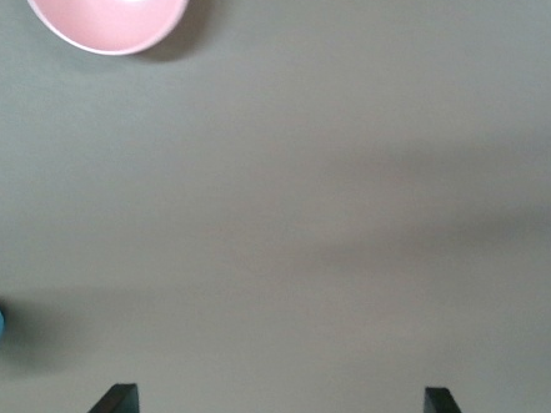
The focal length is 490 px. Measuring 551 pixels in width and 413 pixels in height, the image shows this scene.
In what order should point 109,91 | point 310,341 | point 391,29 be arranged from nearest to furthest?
point 391,29 < point 109,91 < point 310,341

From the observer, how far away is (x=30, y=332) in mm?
549

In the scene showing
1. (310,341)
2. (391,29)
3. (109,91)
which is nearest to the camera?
(391,29)

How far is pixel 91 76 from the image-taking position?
0.48m

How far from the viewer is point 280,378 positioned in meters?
0.55

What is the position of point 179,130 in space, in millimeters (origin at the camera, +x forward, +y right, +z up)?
(485, -93, 74)

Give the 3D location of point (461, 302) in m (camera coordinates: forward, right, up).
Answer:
(0.509, 0.203, -0.105)

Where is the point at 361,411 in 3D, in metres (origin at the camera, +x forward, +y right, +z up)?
(0.550, 0.101, -0.240)

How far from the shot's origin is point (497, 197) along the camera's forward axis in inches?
18.84

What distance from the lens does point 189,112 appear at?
480mm

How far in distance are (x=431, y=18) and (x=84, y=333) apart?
48.7cm

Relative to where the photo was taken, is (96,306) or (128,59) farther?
(96,306)

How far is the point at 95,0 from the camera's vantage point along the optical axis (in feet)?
1.48

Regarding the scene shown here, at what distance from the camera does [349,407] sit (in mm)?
549

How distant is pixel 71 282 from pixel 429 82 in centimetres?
42.2

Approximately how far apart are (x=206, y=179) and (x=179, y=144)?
0.04 metres

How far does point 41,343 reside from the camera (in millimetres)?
552

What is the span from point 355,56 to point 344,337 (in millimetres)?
296

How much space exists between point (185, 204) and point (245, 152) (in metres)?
0.08

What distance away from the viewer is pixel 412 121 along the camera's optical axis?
1.532ft

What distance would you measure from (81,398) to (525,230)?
529 millimetres

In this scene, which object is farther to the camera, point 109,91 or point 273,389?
point 273,389

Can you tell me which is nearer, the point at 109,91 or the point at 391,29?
the point at 391,29
